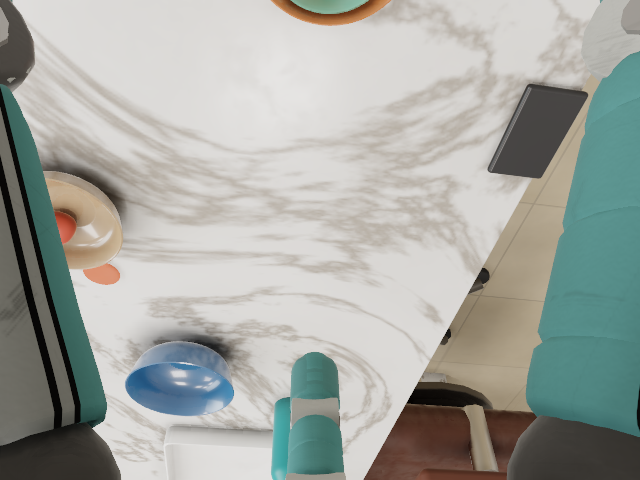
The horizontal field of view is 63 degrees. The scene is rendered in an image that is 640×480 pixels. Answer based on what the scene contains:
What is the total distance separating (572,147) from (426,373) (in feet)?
3.953

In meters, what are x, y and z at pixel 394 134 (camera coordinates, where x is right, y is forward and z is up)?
(0.073, 0.510, 0.103)

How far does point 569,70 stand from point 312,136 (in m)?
0.239

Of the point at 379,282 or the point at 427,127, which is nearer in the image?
the point at 427,127

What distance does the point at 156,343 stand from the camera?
754mm

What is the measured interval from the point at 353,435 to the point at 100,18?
809mm

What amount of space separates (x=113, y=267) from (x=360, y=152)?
1.099ft

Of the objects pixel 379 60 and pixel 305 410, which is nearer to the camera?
pixel 305 410

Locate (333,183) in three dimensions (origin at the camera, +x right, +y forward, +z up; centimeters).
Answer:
(1.4, 55.2, 6.0)

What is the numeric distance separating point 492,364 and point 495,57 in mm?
2024

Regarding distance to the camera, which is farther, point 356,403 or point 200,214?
point 356,403

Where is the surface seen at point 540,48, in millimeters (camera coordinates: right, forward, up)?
(190, 451, 165)

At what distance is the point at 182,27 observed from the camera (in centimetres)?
43.3

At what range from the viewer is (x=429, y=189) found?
22.02 inches

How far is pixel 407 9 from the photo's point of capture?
16.76 inches

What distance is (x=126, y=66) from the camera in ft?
1.498

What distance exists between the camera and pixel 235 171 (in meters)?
0.539

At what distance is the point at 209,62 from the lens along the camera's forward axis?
1.493 ft

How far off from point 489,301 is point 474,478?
90.8 cm

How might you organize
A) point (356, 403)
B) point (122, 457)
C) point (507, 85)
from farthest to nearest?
point (122, 457) > point (356, 403) > point (507, 85)

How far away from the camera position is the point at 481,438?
49.19 inches

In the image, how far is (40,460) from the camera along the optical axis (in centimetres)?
4.1

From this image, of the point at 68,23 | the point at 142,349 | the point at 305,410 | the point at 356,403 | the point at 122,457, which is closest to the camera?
the point at 305,410
